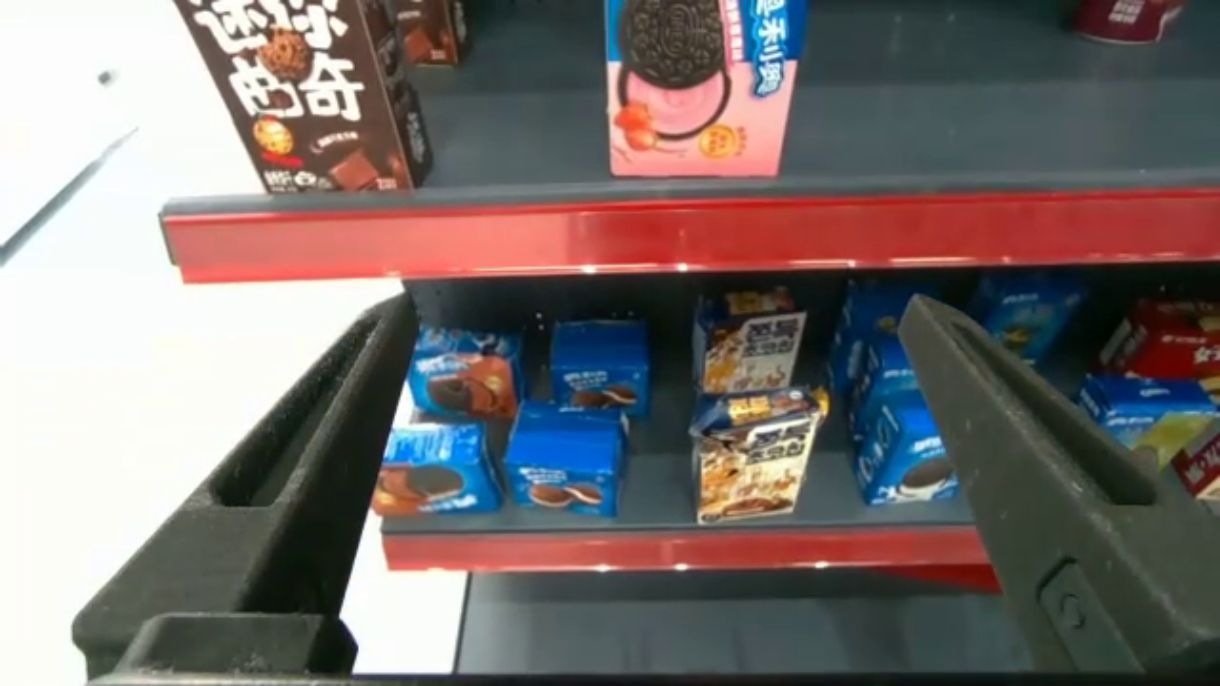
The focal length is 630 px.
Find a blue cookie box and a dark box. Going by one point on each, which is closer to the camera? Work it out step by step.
Blue cookie box: at (599, 349), depth ≈ 68.4 cm
Dark box: at (302, 56), depth ≈ 29.2 cm
Compare the depths: 29.2 < 68.4
Answer: dark box
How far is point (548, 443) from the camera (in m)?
0.610
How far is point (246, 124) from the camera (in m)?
0.319
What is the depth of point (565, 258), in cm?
34.8
